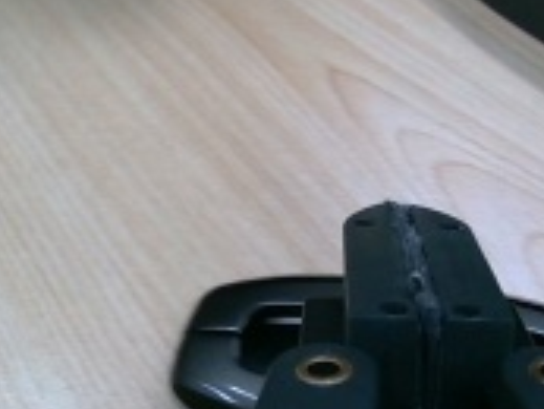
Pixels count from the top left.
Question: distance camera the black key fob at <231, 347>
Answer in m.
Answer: 0.112 meters

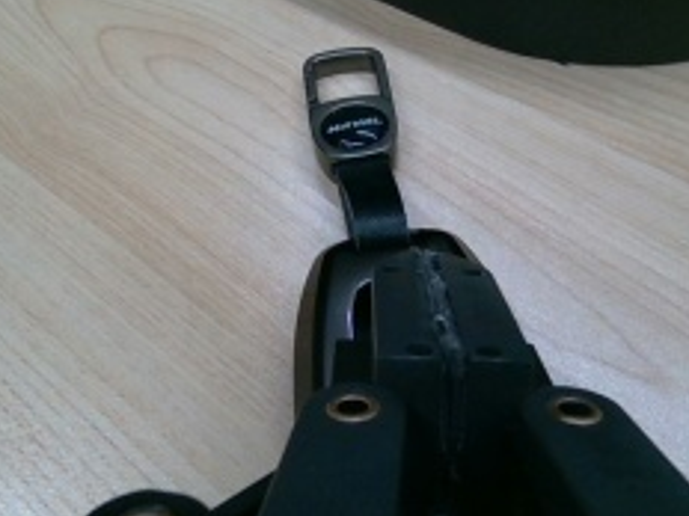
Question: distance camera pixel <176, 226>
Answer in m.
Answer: 0.148 meters

